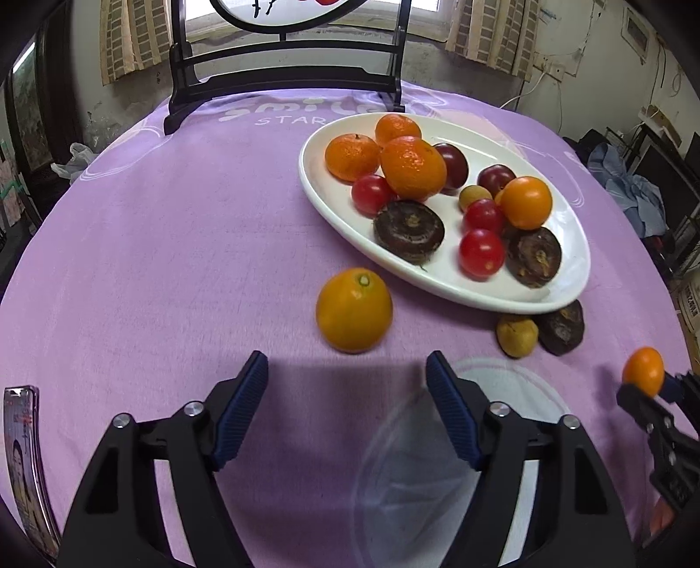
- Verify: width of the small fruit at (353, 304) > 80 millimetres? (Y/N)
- N.
